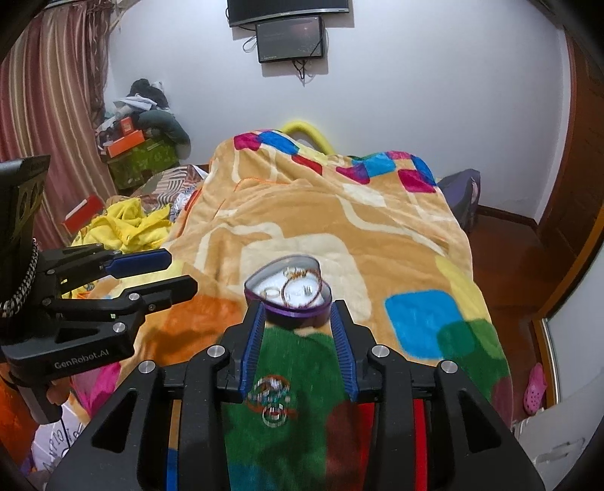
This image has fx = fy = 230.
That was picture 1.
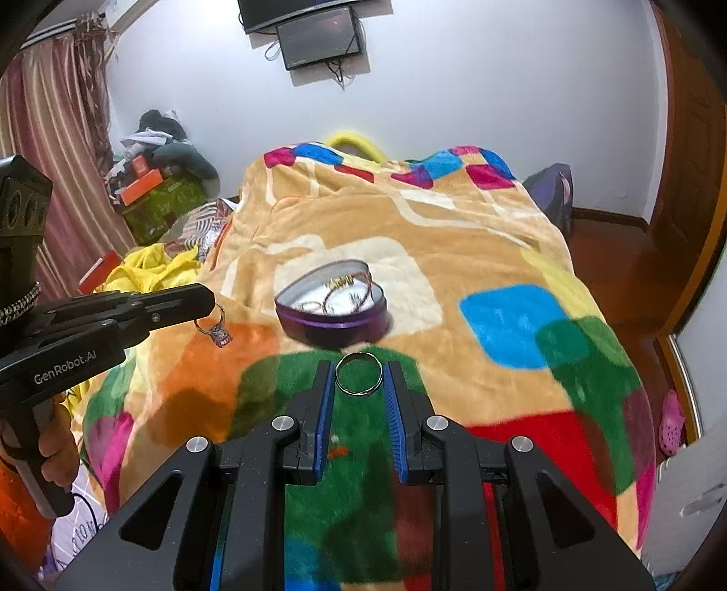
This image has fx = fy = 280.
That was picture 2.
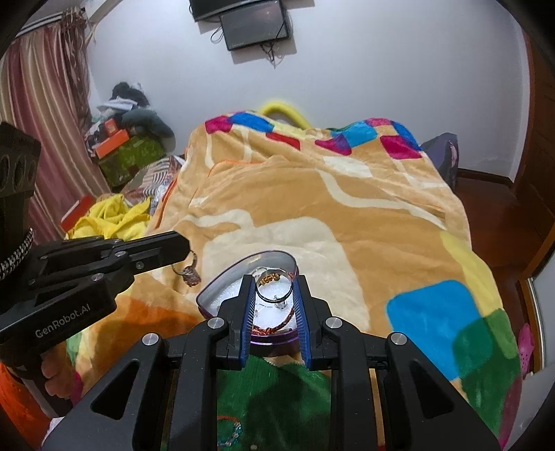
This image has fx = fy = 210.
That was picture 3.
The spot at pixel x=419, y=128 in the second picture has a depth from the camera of 1.22 metres.
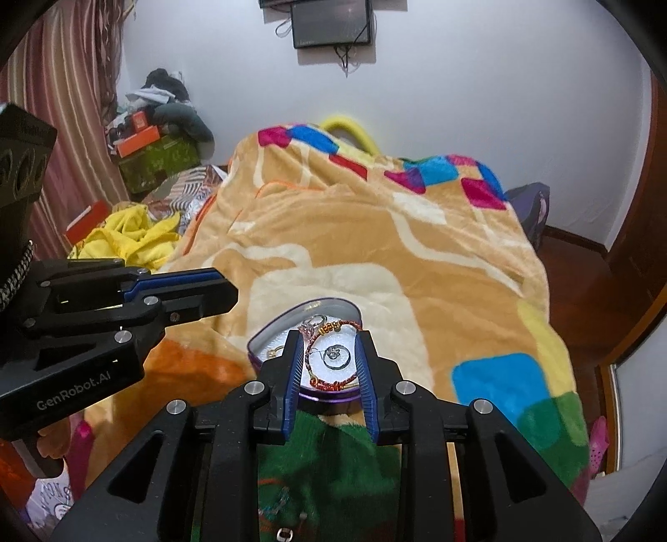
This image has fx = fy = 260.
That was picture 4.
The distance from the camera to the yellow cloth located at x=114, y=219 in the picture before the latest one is 0.56 metres.
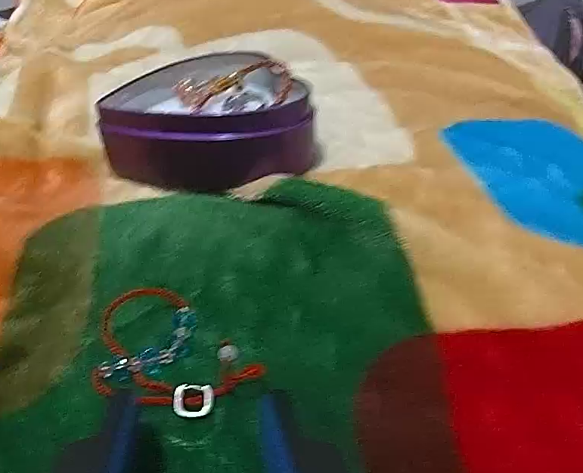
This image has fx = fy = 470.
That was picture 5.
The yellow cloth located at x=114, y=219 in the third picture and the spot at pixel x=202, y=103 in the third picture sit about 1.16 metres from each other.
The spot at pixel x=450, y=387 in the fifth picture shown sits 0.13 metres from the camera.
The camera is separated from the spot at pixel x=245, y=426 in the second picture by 0.18 metres.
